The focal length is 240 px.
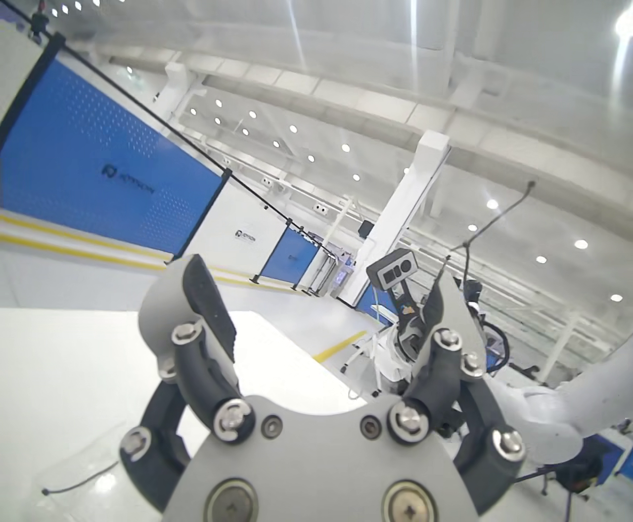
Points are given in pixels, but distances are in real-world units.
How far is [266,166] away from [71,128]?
4.674 m

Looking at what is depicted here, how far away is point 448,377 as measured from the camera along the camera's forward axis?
0.069 metres

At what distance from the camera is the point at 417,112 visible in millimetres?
3439

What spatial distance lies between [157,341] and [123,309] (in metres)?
1.758

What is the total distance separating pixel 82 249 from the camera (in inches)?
63.49

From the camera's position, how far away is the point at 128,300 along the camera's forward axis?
4.876 ft

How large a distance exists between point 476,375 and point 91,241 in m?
2.413

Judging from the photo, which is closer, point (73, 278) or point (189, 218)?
point (73, 278)

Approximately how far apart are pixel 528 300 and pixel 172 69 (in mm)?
8761

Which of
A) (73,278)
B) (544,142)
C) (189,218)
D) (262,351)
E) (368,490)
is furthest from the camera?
(544,142)

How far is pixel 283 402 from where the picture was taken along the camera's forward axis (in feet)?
1.523

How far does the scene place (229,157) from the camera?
18.403ft

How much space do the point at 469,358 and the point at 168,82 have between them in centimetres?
688.8

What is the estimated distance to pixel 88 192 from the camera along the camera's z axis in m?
1.530

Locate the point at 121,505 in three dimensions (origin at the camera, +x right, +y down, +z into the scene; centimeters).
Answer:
(-18.1, 22.0, 18.7)

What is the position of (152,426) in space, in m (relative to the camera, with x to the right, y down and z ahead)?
(-0.051, 0.050, 0.067)

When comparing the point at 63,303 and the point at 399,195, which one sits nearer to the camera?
the point at 63,303

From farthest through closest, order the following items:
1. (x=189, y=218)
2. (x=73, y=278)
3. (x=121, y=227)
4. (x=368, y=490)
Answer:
(x=189, y=218), (x=121, y=227), (x=73, y=278), (x=368, y=490)

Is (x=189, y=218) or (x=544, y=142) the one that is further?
(x=544, y=142)

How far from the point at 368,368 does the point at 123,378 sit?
283.5 cm

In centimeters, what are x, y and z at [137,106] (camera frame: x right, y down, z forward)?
(-125.7, -105.2, 151.3)

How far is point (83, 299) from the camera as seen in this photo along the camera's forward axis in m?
1.253

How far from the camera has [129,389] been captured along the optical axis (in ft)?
0.986
